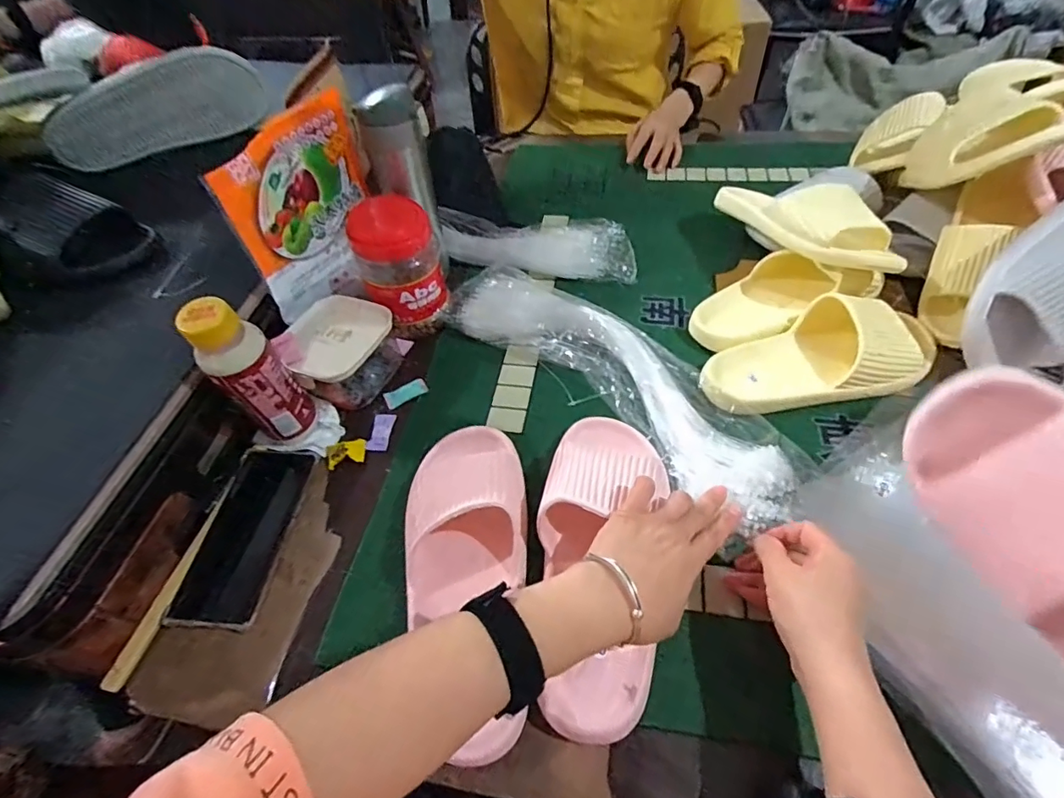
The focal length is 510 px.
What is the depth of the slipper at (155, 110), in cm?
69.5
